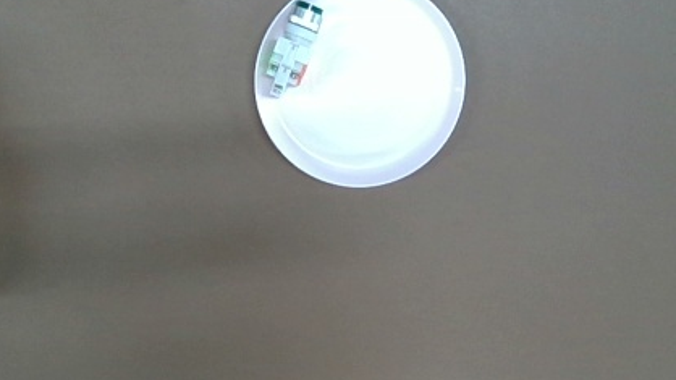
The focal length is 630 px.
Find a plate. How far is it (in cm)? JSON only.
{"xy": [376, 105], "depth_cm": 56.7}
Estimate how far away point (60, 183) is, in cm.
58.2
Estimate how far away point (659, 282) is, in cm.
59.9
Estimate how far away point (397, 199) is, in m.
0.584
